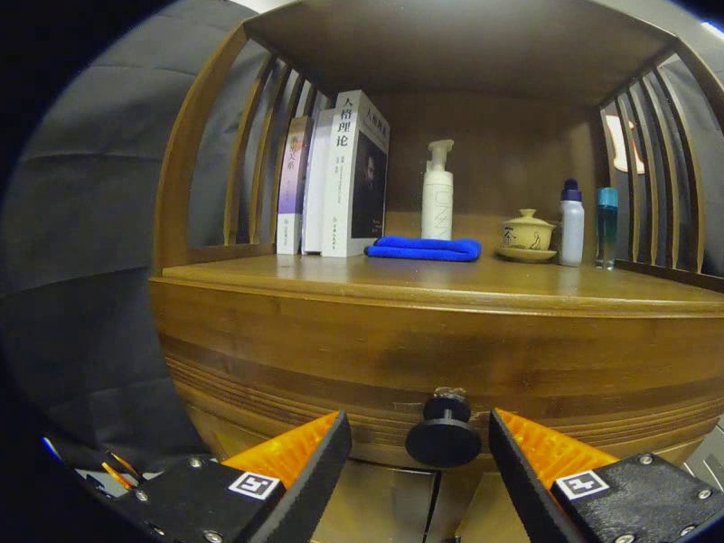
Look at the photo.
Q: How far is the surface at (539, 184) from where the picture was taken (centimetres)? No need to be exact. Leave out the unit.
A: 43
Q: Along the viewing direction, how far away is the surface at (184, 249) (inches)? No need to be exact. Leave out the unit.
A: 11
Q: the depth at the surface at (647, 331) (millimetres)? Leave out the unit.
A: 104
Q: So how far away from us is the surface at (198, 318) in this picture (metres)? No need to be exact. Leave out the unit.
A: 0.21
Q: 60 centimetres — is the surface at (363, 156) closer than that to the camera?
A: Yes.
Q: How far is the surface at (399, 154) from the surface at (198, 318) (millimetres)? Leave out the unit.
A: 456
